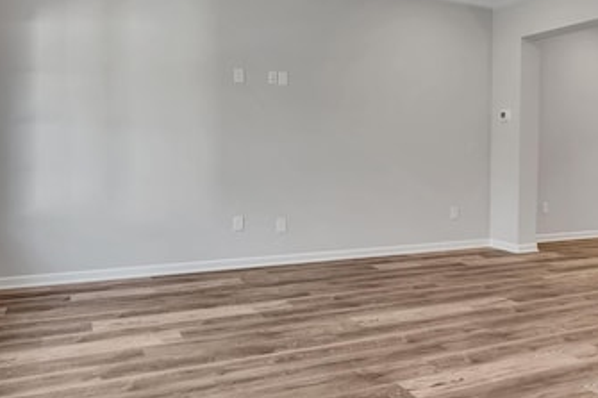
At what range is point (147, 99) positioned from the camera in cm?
462

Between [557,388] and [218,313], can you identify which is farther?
[218,313]

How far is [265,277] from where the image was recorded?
473 centimetres

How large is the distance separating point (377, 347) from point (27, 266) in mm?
2946

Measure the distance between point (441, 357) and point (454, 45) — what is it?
3941 mm

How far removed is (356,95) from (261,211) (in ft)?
5.00

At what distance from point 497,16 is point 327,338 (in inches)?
175

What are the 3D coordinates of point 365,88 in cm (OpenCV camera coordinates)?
(69, -115, 540)

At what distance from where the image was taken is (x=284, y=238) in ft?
17.2

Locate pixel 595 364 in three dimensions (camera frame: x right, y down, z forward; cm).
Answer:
(158, 87, 281)

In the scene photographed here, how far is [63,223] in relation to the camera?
4517 mm

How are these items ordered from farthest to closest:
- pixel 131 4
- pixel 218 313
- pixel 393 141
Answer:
pixel 393 141 → pixel 131 4 → pixel 218 313

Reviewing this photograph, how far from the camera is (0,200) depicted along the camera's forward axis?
4.34 m

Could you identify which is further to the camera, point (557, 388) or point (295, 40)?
point (295, 40)

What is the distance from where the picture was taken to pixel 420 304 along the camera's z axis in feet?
12.8

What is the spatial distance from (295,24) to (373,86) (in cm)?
104

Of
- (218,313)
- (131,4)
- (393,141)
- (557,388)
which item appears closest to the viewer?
(557,388)

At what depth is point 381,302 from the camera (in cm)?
397

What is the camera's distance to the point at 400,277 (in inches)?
185

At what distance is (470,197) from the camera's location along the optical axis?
5986mm

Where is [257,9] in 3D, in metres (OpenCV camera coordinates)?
(-0.37, -1.78, 4.91)

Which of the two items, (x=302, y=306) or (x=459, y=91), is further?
(x=459, y=91)

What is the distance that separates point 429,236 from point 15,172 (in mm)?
4001
